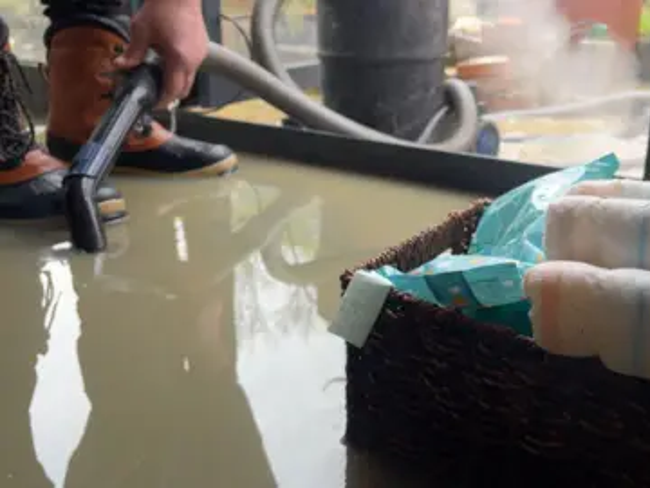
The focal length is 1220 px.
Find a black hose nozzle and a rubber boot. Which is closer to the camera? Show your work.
Black hose nozzle: pixel (107, 152), depth ≈ 188.9 cm
Rubber boot: pixel (94, 96), depth ≈ 212.2 cm
Comparison: 188.9 < 212.2
Closer to the camera: black hose nozzle
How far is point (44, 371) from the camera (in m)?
1.42
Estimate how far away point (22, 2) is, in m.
2.96
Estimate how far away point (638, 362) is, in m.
1.08
